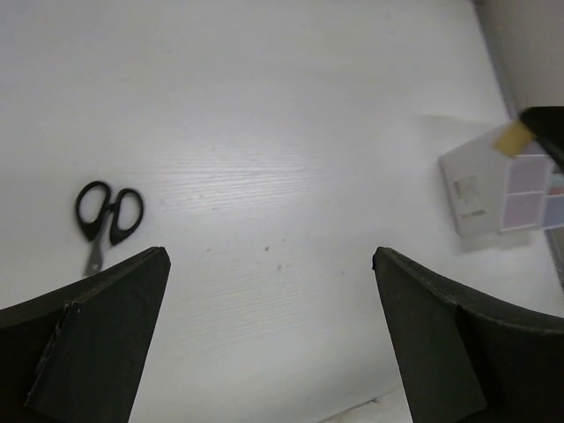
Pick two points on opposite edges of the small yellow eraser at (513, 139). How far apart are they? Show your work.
Physical span ~ 2.3 cm
Edges: (503, 131), (523, 148)
Span in the image = sqrt((523 - 503)**2 + (148 - 131)**2) = 26 px
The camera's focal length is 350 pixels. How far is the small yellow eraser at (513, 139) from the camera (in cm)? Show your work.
Distance = focal length * physical span / span in the image = 350 * 2.3 / 26 = 31.0 cm
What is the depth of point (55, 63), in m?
0.36
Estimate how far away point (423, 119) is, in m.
0.58
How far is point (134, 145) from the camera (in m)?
0.38
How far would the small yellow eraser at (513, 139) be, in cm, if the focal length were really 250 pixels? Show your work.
Distance = focal length * physical span / span in the image = 250 * 2.3 / 26 = 22.1 cm
